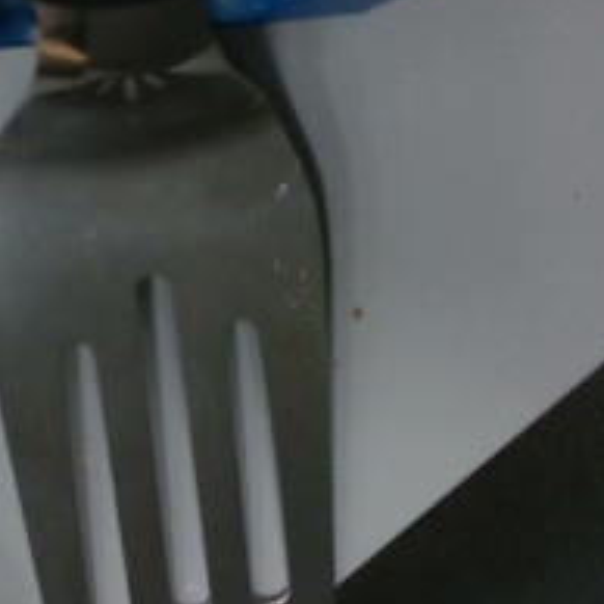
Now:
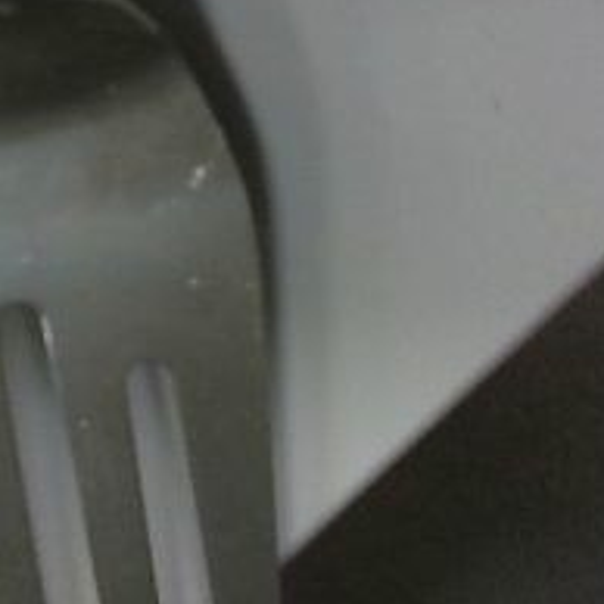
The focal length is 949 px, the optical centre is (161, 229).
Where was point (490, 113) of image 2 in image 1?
[577, 198]
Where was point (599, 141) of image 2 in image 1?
out of view
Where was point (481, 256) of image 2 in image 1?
[562, 304]
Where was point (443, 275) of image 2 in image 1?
[532, 316]
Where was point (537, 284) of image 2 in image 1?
out of view
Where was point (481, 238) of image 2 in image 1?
[563, 290]
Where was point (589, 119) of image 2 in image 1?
out of view
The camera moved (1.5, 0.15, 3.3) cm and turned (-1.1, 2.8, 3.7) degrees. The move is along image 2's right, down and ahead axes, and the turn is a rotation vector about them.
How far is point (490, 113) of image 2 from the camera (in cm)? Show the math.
Same point in image 1: (577, 198)
Lens distortion: small
With the camera's turn undone = (577, 198) rotated by (1.1, -2.8, -3.7) degrees = (520, 156)
Disparity in y = 156 - 113 = 43 px
Pixels from centre = 156 - 229 = -73 px
Depth = (focal length * move down - pixels from centre * move ahead) / disparity = (949 * 0.15 - (-73) * 3.3) / 43 = (142.35 - (-240.9)) / 43 = 383.25 / 43 = 8.9 cm
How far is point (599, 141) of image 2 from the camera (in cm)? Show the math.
Same point in image 1: out of view, so can't triangulate
Estimated depth ≈ 9.2 cm
